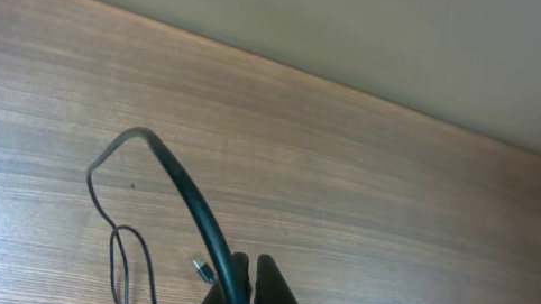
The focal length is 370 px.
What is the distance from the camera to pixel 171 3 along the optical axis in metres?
0.49

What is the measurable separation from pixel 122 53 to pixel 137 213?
0.706ft

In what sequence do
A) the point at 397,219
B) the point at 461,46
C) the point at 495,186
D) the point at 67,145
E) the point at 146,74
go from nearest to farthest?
the point at 67,145, the point at 146,74, the point at 461,46, the point at 397,219, the point at 495,186

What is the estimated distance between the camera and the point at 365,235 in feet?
1.76

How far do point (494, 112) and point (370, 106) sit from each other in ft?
0.76

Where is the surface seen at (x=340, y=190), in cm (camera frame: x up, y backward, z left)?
(-5.6, -54.4, -10.3)

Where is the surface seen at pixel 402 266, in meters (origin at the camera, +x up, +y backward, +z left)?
(-0.168, -0.545, -0.193)

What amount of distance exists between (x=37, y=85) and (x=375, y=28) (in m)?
0.44

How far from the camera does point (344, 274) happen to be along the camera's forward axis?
0.50 meters

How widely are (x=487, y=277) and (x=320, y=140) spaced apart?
14.04 inches

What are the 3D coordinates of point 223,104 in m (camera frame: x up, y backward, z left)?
(0.067, -0.510, 0.066)

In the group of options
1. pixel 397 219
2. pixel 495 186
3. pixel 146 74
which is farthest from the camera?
pixel 495 186

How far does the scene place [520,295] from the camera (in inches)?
24.42

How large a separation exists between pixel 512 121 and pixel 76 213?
73.0 cm

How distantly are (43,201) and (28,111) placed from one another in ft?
0.35

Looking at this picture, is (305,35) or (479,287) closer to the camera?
(305,35)

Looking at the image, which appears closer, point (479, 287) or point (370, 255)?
point (370, 255)

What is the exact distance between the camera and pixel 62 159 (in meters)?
0.40

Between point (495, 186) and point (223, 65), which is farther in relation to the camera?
point (495, 186)

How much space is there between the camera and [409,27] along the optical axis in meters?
0.50

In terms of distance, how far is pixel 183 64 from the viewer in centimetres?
50.5

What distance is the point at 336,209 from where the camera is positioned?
1.737 feet

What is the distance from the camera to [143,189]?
0.43 meters
